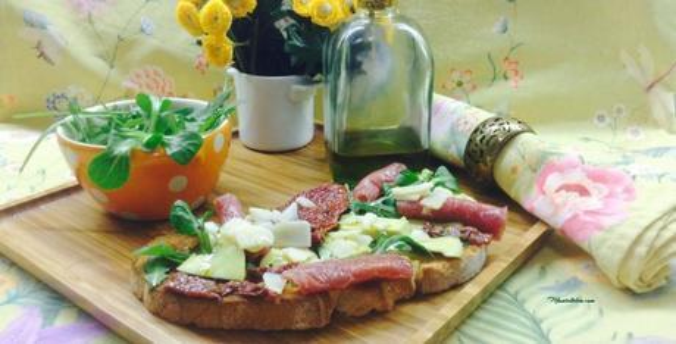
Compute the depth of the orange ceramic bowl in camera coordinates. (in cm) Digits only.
75.7
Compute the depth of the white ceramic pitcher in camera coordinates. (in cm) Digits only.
90.6
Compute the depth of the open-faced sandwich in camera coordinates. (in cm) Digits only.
71.7
